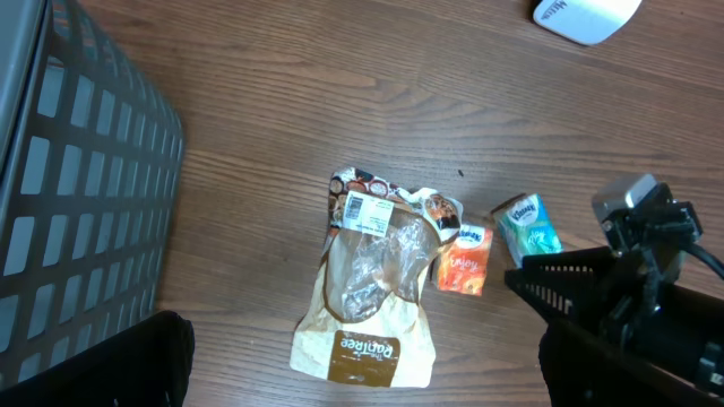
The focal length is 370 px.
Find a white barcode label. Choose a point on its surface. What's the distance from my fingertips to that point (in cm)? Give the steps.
Where the fingertips would meet: pixel (360, 334), depth ≈ 9.5 cm
White barcode label: pixel (368, 209), depth ≈ 38.0 cm
Forward = object depth − fingertip depth = 38.0 − 9.5 = 28.5 cm
Right of the fingertips ≈ 0.5 cm
Down from the fingertips ≈ -2.9 cm
Straight-line distance = √(forward² + right² + down²) = √(28.5² + 0.5² + (-2.9)²) = 28.7 cm
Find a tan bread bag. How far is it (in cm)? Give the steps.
Pixel: (363, 343)
Edges: (355, 384), (402, 189)
Size in pixels = √((402 − 355)² + (384 − 189)²) = 201 px
True size ≈ 20.9 cm
Depth = focal length × true size ÷ size in pixels = 370 × 20.9 ÷ 201 = 38.5 cm
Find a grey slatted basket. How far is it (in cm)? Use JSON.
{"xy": [92, 135], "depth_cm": 20.6}
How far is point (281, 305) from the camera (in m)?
0.398
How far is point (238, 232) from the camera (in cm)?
39.5
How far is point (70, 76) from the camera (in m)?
0.177
